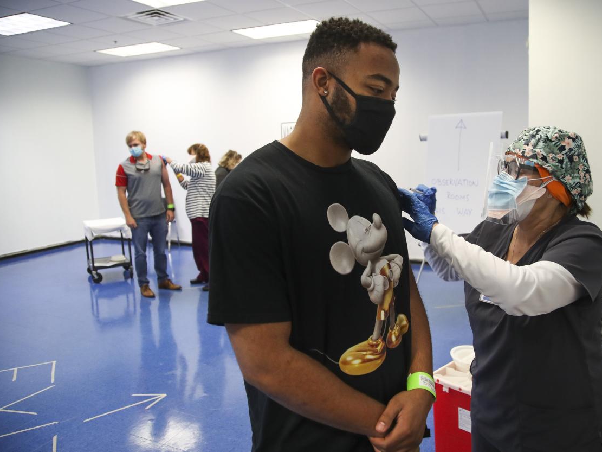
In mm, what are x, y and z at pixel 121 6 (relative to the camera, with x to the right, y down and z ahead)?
(-1779, -2173, 4846)

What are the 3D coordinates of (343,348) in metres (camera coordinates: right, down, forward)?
(0.09, 0.25, 0.99)

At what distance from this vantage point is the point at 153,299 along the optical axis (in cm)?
510

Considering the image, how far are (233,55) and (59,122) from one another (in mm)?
3196

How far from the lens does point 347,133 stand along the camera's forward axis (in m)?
1.03

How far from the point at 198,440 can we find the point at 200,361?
1013mm

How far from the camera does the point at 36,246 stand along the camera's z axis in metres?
7.75

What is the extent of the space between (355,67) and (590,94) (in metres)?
3.20

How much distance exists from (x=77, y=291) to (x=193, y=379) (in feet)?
9.56

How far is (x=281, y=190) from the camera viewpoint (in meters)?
0.95

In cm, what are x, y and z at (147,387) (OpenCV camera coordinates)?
(-100, 105, 318)

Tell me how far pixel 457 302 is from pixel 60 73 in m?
7.17

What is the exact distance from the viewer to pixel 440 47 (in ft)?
19.1

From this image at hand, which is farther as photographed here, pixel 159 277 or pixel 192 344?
pixel 159 277

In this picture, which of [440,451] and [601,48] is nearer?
[440,451]

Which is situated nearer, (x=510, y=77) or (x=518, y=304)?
(x=518, y=304)

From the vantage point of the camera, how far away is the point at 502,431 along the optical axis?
4.63 ft

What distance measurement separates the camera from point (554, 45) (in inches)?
137

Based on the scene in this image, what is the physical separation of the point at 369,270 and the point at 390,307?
0.12m

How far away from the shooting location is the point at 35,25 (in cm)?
567

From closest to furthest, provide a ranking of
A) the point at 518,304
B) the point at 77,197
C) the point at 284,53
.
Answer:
the point at 518,304
the point at 284,53
the point at 77,197

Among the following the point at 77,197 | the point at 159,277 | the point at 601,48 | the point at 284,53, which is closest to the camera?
the point at 601,48

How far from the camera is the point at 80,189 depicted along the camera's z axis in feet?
27.7
